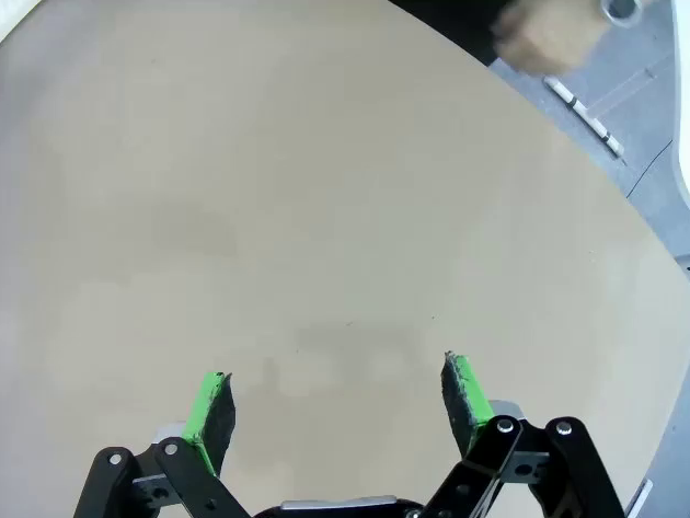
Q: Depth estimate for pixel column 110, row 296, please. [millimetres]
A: roughly 241 millimetres
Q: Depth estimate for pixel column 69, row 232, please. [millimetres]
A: roughly 242 millimetres
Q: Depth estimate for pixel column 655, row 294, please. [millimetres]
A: roughly 335 millimetres
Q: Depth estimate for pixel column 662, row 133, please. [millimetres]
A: roughly 1388 millimetres
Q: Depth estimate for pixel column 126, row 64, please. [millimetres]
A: roughly 268 millimetres
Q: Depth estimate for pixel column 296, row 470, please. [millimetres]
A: roughly 245 millimetres
